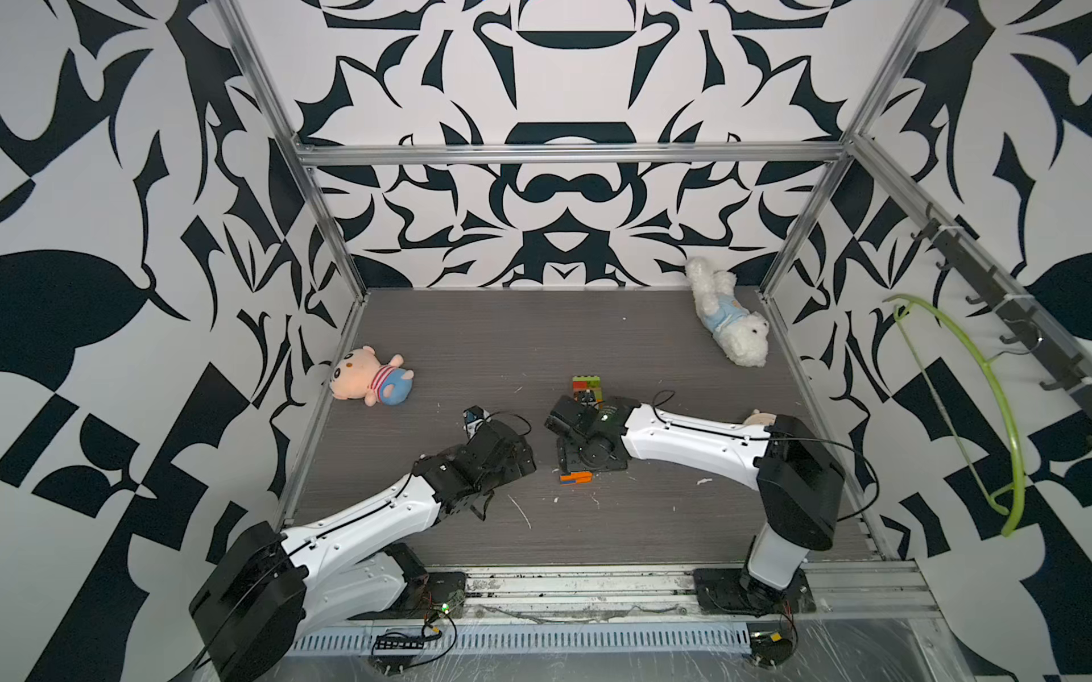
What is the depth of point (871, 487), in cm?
89.9
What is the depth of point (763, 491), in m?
0.456
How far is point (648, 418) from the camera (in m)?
0.585
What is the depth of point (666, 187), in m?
1.040
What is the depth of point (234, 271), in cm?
78.7
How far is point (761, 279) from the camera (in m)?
1.266
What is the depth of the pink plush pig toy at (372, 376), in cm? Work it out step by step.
True size: about 18.7 cm
Opposite edges: (330, 367), (413, 384)
Size in the image = sqrt((413 - 330)^2 + (384 - 367)^2) = 85 px
Focal length: about 430 px
Depth = focal length * true size / size in the image = 430 * 18.7 / 85 = 94.6 cm
